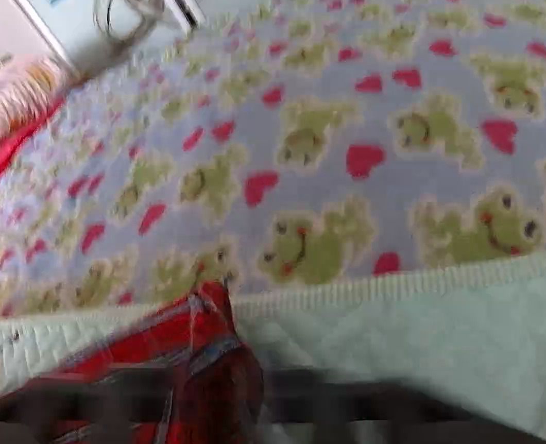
Can you tell how far the spot at <167, 388> is from the camera? I need it in cm. Round it. Somewhere near 8 centimetres.
Which of the two, the spot at <359, 215> or the spot at <150, 402>, is further from the camera? Farther: the spot at <359, 215>
Estimate the distance that separates the spot at <2, 1> and the spot at <359, 215>. I need it in cm. Round it. About 190 centimetres.
Guess how far the spot at <2, 1> is from the lens. I need it in cm. Round it. The spot at <2, 1> sits about 121 centimetres away.
How much distance separates the camera from the spot at <0, 415>? I need it in cm. Round it. It's roughly 6 centimetres from the lens.
Let me know the depth of the spot at <214, 262>. I need it in cm. Round it. 25 centimetres, roughly.
Work out how far the spot at <183, 284> is from the camera's viewpoint. I need it in cm. Round it. Around 24 centimetres.
